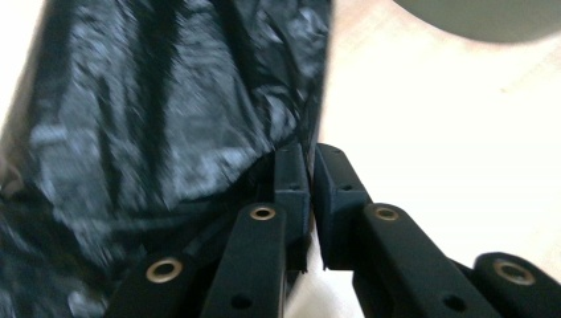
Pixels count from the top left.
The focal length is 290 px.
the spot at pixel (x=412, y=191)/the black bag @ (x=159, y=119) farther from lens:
The spot at pixel (x=412, y=191)
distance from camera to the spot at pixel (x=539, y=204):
0.13 metres
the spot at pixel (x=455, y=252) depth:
0.12 metres
